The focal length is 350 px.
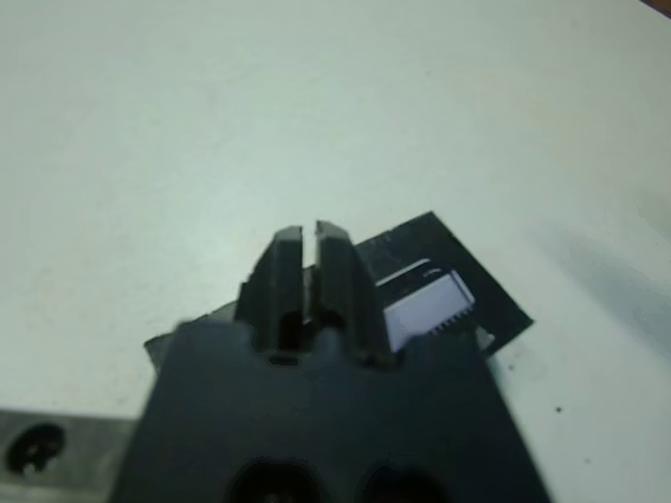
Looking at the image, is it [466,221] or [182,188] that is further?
[466,221]

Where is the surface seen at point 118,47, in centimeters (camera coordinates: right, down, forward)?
(-12.0, -11.3, 18.6)

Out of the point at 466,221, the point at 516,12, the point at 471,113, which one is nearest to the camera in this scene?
the point at 466,221

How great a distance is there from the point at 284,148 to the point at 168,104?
0.063 meters

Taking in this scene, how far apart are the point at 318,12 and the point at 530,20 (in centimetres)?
19.2

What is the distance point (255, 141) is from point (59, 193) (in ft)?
0.282

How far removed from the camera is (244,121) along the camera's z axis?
0.575 ft

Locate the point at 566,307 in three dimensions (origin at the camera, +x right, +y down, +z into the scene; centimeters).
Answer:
(9.6, 2.4, 15.5)

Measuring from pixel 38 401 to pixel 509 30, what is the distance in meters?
0.377

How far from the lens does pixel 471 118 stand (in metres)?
0.217

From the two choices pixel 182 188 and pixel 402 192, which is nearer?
pixel 182 188

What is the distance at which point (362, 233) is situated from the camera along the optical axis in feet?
0.500

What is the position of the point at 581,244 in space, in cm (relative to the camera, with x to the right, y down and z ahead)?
(11.7, -0.3, 17.7)

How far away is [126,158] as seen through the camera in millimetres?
147

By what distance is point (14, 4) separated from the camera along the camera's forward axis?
0.192m

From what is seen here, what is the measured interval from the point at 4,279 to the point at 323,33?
226mm

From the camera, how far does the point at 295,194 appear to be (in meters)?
0.157

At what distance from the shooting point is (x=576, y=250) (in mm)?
174

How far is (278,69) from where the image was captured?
205 mm

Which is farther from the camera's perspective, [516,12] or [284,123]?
[516,12]

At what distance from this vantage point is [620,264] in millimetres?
175

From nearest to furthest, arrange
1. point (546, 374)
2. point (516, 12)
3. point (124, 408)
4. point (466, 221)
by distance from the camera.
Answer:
point (124, 408) → point (546, 374) → point (466, 221) → point (516, 12)

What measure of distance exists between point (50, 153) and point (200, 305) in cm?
9.8
